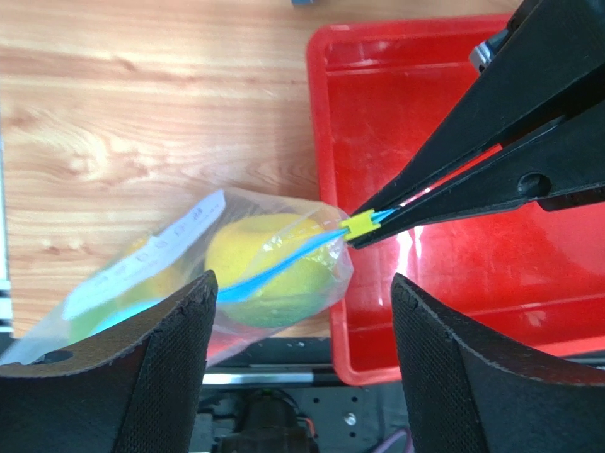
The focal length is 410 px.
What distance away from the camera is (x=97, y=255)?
0.39 metres

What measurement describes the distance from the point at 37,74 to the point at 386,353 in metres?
0.40

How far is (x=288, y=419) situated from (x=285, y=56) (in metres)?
0.34

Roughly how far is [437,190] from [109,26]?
350 mm

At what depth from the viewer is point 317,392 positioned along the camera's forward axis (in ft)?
1.38

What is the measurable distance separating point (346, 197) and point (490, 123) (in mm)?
276

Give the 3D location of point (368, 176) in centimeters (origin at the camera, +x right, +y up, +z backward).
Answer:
(6.5, 4.9, -40.1)

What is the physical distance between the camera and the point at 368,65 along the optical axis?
1.236 feet

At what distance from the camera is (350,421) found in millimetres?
427

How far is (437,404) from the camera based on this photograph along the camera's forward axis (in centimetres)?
9.5

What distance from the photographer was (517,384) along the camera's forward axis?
61 millimetres

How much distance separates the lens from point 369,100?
1.282 ft

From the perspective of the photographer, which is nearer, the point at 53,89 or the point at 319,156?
the point at 319,156

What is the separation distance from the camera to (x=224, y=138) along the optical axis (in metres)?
0.39

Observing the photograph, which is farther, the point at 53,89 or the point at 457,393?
the point at 53,89

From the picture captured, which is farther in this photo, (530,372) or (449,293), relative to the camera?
(449,293)

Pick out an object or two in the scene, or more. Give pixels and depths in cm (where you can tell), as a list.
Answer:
- red tray (559, 274): 43.3 cm
- zip-top bag (171, 255)

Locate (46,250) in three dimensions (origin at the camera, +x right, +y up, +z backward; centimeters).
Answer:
(-24.0, -2.3, -38.3)
